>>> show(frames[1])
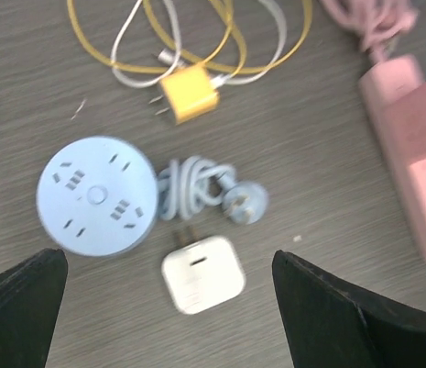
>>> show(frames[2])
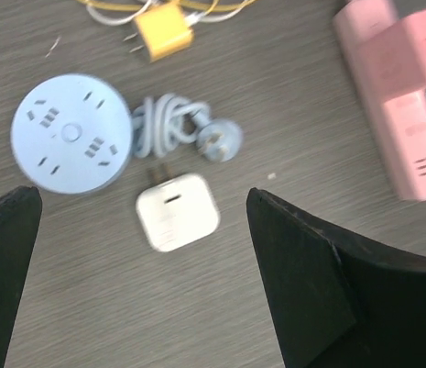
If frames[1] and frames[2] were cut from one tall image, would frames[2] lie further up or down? down
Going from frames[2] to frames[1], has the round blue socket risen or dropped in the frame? dropped
